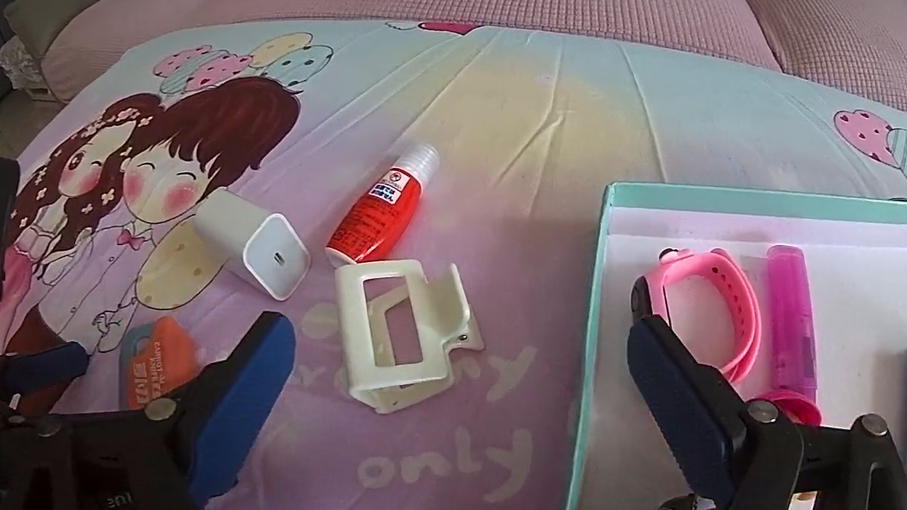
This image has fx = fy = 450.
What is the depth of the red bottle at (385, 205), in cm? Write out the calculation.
True size ≈ 2.5 cm
Edges: (366, 191), (409, 224)
Size in the image = √((409 - 366)² + (224 - 191)²) = 54 px
Distance = focal length × true size / size in the image = 450 × 2.5 / 54 = 20.8 cm
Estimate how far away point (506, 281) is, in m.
0.181
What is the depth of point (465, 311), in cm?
15.3
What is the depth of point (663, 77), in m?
0.265
